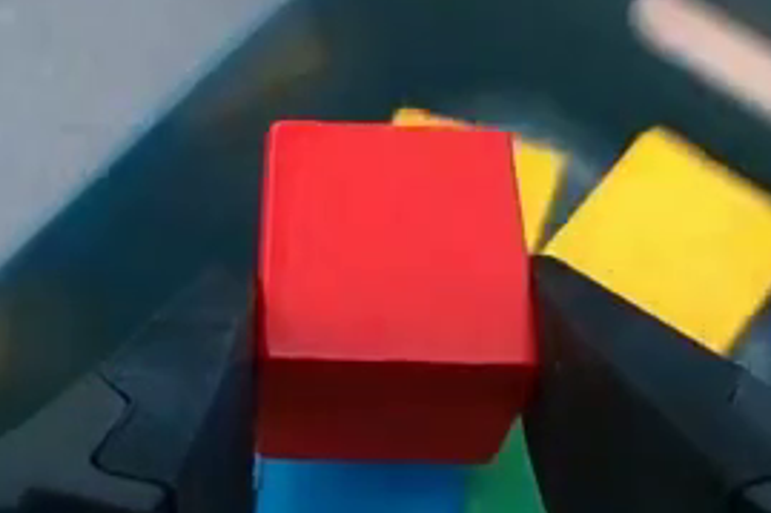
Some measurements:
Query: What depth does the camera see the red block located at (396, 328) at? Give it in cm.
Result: 9.4 cm.
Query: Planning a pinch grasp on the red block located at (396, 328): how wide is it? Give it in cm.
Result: 2.8 cm.
